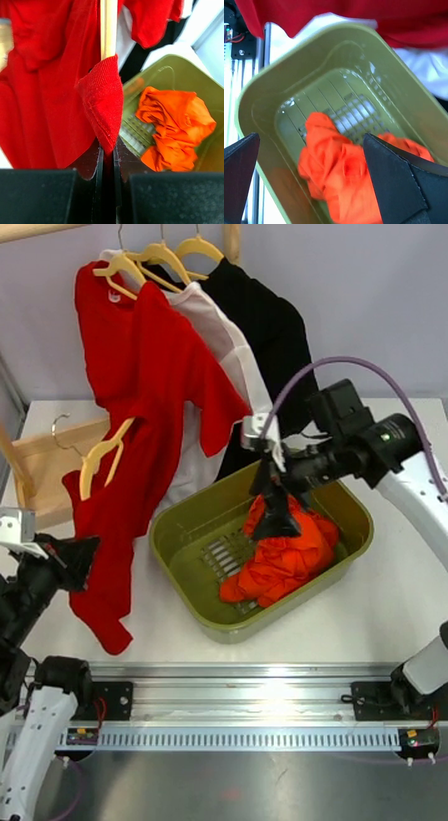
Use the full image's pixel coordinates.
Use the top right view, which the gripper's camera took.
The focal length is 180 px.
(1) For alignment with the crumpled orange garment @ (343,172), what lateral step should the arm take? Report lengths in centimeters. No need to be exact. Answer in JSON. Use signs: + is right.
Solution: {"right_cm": 5}
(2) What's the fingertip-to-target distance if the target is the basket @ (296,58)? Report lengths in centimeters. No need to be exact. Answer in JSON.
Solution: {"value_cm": 21}
